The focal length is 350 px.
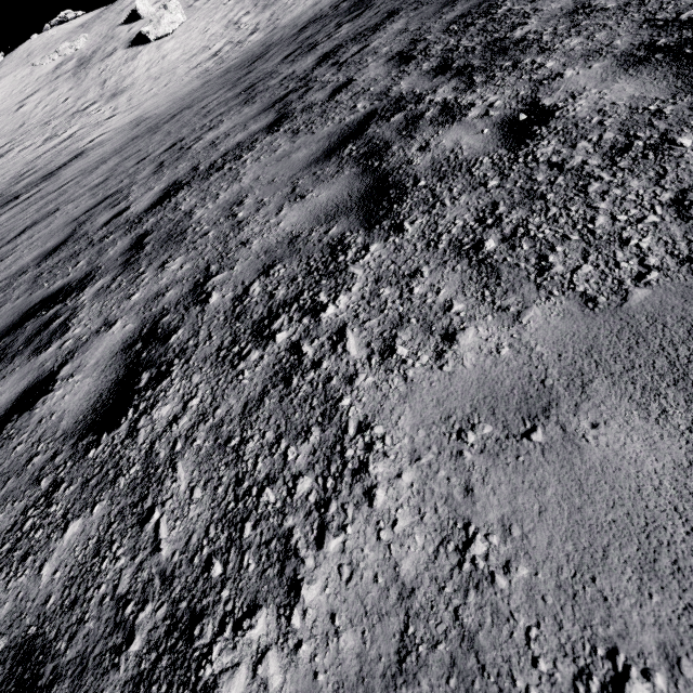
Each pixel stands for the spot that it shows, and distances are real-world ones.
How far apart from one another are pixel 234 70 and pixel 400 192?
60.0 feet

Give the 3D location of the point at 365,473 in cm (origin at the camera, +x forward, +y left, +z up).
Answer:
(122, -7, -45)

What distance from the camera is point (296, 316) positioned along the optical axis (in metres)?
1.98

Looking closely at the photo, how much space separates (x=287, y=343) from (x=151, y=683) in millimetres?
1333

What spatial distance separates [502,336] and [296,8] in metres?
31.2

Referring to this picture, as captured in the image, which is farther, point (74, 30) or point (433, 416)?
point (74, 30)

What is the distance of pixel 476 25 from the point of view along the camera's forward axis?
189 inches

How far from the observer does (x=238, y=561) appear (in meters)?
1.18

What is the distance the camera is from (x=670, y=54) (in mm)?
2338

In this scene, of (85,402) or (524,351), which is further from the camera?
(85,402)

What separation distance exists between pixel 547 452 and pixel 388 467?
0.50 metres

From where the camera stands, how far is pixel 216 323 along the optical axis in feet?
7.36

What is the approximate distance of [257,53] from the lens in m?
17.0

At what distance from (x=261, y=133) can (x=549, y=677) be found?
6.49 meters

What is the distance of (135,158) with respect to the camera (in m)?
9.09

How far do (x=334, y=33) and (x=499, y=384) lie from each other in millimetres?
13313

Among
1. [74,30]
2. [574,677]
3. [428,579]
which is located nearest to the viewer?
[574,677]

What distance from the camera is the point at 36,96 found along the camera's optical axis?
90.1ft

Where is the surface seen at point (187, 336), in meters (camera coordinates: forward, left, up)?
(2.27, 1.04, 0.07)

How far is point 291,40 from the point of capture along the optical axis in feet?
46.3

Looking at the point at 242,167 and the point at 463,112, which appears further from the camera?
the point at 242,167

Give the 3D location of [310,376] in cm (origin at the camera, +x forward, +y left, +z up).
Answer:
(163, 17, -14)

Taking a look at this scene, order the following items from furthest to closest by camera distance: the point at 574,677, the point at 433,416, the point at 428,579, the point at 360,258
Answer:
1. the point at 360,258
2. the point at 433,416
3. the point at 428,579
4. the point at 574,677
